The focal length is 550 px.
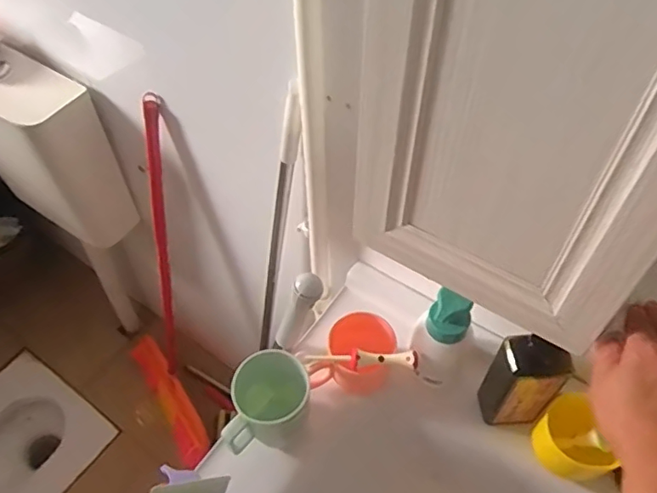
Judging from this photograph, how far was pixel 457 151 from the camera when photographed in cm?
40.3

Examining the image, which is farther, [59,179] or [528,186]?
[59,179]

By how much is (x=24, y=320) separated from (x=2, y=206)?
0.357 meters

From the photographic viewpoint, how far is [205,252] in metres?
1.300

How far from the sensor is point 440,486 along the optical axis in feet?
2.356

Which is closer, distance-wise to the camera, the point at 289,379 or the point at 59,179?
the point at 289,379

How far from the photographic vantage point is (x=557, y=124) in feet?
1.129

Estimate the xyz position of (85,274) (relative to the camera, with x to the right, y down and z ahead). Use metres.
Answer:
(-0.766, 0.087, 1.707)

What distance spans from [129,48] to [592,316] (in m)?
1.109

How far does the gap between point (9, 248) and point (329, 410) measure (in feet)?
4.395

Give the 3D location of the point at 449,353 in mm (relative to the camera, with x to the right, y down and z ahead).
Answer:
(145, 129, 676)

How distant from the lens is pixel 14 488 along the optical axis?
1.447 metres

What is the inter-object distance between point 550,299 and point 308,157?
13.42 inches

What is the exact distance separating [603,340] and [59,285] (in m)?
1.644

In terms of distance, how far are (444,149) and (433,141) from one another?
0.40 inches

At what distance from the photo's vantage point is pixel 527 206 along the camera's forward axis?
398 mm

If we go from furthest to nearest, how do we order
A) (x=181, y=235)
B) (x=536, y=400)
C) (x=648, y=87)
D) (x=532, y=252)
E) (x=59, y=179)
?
(x=181, y=235) > (x=59, y=179) > (x=536, y=400) > (x=532, y=252) > (x=648, y=87)

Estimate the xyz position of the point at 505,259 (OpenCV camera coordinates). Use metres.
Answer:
(0.140, 0.011, 0.448)

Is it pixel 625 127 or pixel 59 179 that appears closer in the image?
pixel 625 127

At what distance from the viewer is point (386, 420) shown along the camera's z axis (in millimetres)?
708

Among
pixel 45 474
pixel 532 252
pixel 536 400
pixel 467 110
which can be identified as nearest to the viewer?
pixel 467 110

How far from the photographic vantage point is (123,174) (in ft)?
3.458

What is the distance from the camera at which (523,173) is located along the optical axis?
0.382 metres
